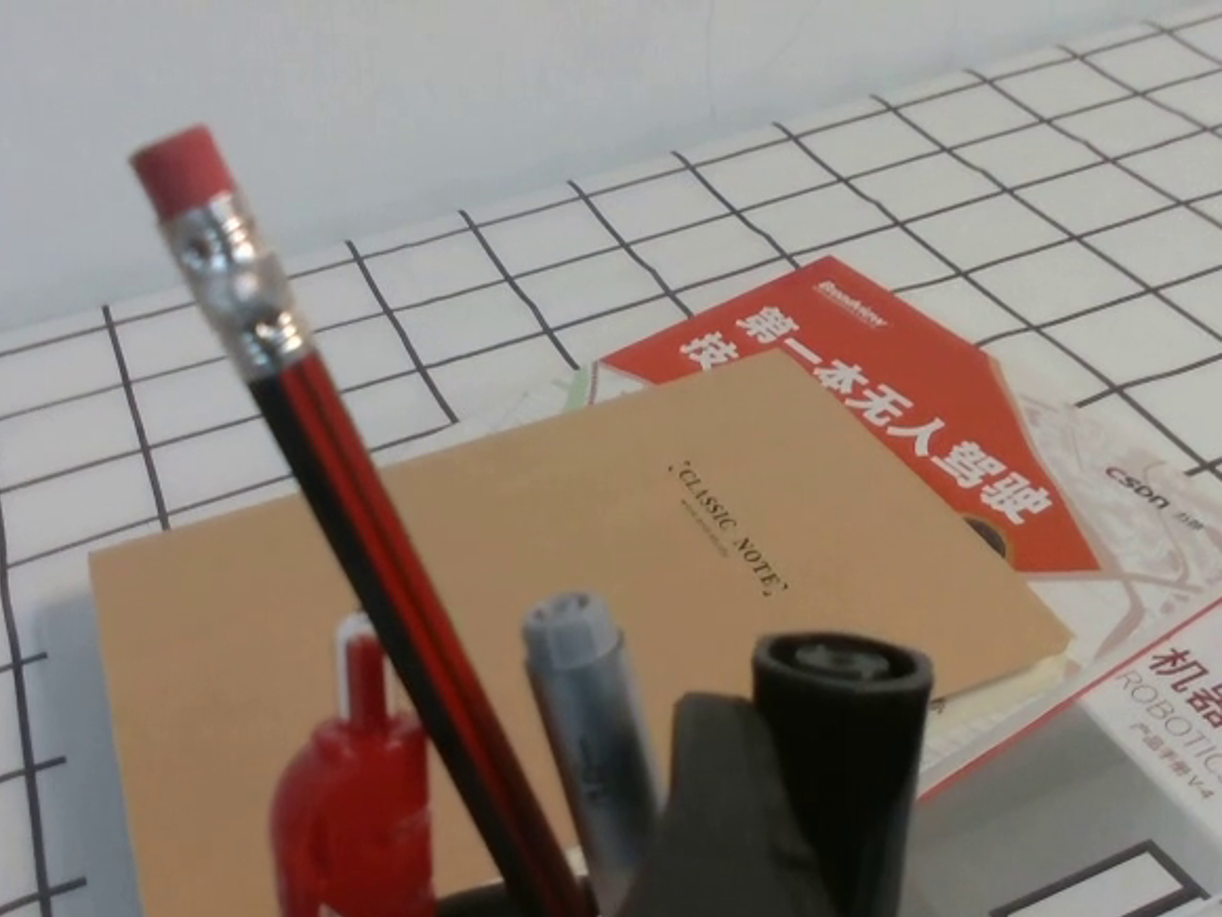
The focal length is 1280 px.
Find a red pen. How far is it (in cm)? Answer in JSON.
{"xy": [356, 844], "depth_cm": 12.4}
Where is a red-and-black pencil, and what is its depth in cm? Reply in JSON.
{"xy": [329, 507], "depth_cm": 11.5}
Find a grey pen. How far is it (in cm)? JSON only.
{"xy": [592, 718], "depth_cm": 12.5}
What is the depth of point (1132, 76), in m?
0.554
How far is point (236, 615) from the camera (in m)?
0.337
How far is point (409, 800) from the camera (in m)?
0.125
